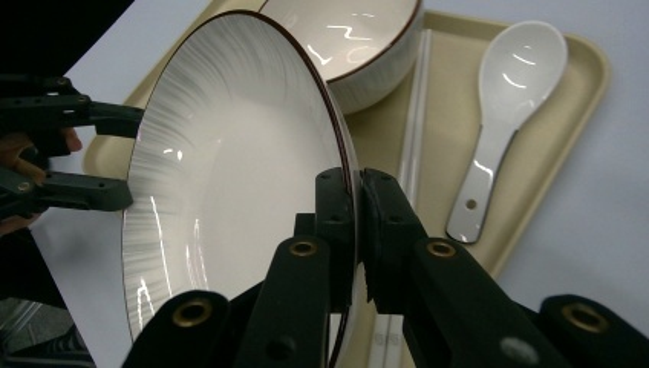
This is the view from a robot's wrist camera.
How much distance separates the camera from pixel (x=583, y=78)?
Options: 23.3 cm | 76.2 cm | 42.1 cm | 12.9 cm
23.3 cm
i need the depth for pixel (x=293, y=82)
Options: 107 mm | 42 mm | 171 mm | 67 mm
171 mm
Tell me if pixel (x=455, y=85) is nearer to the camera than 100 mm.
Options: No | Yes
No
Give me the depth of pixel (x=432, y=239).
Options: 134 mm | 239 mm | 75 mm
75 mm
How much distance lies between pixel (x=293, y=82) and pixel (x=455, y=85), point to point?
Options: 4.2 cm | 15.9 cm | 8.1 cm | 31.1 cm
15.9 cm
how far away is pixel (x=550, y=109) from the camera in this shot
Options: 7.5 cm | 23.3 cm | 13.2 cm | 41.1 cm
23.3 cm
